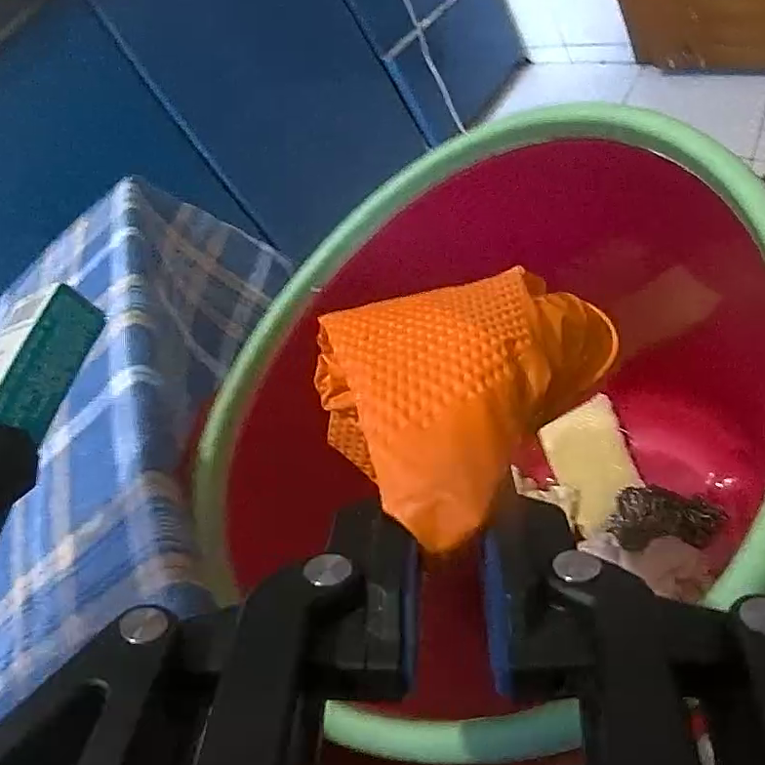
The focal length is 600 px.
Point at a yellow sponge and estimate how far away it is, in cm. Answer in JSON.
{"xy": [586, 448], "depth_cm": 39.8}
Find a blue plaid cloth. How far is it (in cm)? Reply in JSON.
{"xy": [99, 541], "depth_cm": 18.4}
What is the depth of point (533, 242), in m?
0.293
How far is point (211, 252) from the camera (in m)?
0.484
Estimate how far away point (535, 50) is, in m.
1.338
